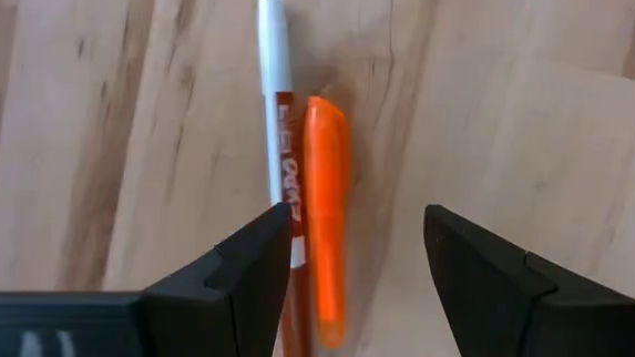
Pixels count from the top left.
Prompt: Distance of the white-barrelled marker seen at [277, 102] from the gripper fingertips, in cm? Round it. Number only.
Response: 5

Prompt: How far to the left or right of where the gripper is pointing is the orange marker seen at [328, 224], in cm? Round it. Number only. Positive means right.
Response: -1

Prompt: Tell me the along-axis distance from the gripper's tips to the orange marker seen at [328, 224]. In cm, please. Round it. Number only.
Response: 1

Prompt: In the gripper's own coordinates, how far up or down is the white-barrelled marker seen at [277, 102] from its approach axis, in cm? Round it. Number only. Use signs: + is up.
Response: 3

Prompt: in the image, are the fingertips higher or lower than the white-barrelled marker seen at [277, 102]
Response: lower

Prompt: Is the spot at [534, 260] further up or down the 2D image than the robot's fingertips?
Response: down

